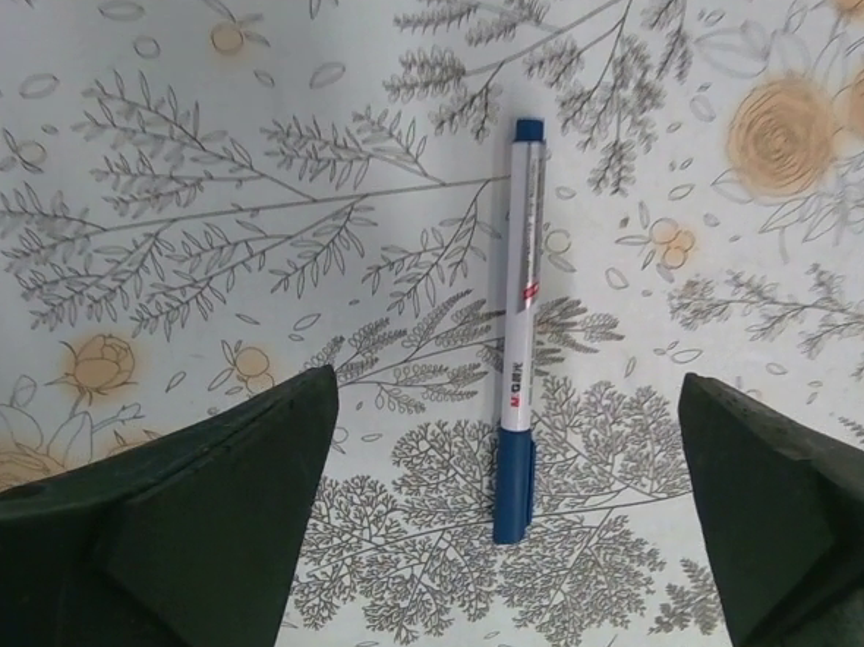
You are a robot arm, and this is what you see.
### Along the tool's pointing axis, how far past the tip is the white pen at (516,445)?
The gripper's remaining advance to be level with the white pen at (516,445) is 20 mm.

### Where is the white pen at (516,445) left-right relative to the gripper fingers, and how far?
For the fingers to line up with the white pen at (516,445), the hand should shift 3 mm right.

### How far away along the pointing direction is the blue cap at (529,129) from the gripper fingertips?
The gripper's remaining advance to be level with the blue cap at (529,129) is 87 mm.

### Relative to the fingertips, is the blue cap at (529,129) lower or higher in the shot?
In the shot, the blue cap at (529,129) appears higher than the fingertips.

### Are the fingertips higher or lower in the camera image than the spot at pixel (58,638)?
The fingertips are higher in the camera image.

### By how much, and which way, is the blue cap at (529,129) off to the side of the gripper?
For the fingers to line up with the blue cap at (529,129), the hand should shift 7 mm right.

